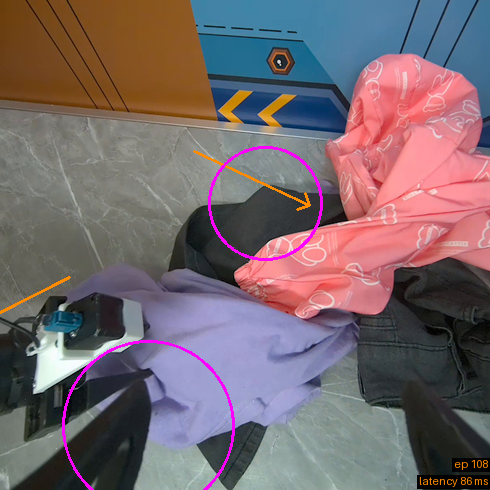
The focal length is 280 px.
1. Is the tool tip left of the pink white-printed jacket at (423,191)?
yes
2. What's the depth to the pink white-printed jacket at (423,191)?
10.9 inches
